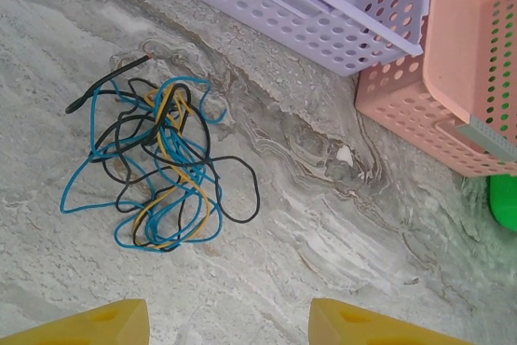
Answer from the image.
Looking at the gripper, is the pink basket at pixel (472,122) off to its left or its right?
right
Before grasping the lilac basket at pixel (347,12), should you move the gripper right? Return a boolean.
true
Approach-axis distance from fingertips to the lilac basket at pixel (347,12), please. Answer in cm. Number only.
21.7
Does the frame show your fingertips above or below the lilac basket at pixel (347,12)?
below
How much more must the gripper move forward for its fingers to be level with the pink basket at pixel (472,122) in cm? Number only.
23.4
